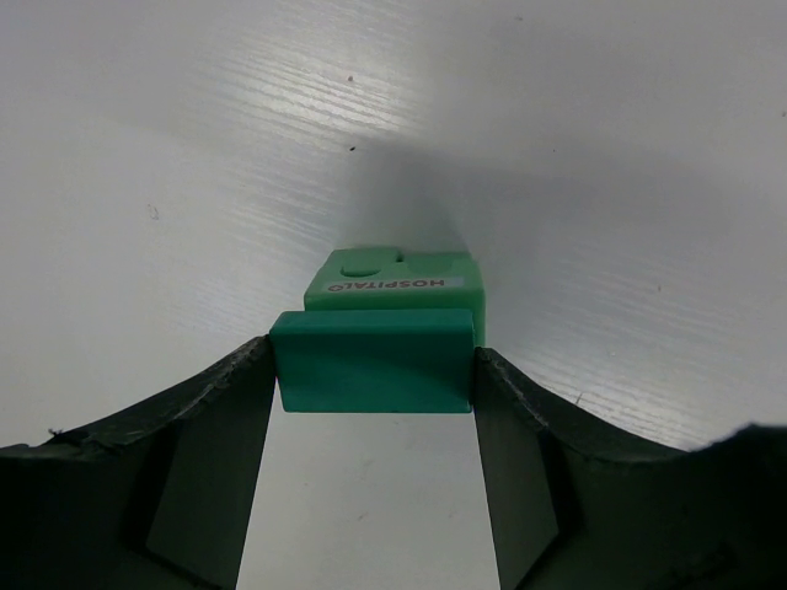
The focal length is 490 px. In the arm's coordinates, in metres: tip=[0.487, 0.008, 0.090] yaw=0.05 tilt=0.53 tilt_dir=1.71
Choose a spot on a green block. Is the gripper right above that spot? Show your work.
Green block: pixel (386, 361)
Where the gripper would land: (373, 353)
Offset right in the picture ≈ 0.005 m
Offset up in the picture ≈ 0.001 m
Picture right, in the arm's axes = (cos(yaw), sin(yaw)) = (cos(0.05), sin(0.05)) = (0.999, 0.050)
Picture up, in the arm's axes = (-sin(yaw), cos(yaw)) = (-0.050, 0.999)
Move = offset right × picture right + offset up × picture up = 0.005 × (0.999, 0.050) + 0.001 × (-0.050, 0.999) = (0.005, 0.001) m
New position = tip + move = (0.487, 0.008) + (0.005, 0.001) = (0.492, 0.009) m
Length of the move = √(0.005² + 0.001²) = 0.005 m
Lined up (within 0.02 m)? 0.005 < 0.02, so yes
